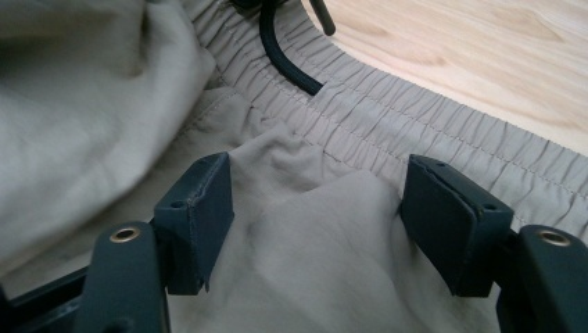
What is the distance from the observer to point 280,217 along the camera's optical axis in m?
0.10

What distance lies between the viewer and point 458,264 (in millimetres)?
72

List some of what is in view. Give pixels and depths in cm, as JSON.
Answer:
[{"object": "waistband", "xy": [416, 131], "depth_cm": 12.0}, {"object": "black drawstring", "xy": [284, 58], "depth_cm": 13.9}]

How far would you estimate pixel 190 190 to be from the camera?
0.07 metres

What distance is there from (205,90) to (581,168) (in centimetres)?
14.7

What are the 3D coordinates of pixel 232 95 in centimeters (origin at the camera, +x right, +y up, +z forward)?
(-2.7, 3.2, 13.4)

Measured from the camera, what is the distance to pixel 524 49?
0.16m

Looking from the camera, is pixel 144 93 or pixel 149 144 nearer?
pixel 149 144

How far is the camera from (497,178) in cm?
10.6

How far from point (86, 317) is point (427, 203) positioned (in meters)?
0.08

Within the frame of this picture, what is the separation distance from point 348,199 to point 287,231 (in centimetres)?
2.4

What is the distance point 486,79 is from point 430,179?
0.318 ft

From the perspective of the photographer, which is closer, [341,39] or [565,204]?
[565,204]

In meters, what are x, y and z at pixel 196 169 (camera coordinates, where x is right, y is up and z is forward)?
(-0.028, -0.001, 0.086)

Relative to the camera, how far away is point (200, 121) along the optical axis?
0.13 metres

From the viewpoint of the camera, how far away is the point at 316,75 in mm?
143

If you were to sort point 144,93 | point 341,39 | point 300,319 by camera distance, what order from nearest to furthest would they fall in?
point 300,319, point 144,93, point 341,39

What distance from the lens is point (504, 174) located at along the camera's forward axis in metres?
0.11
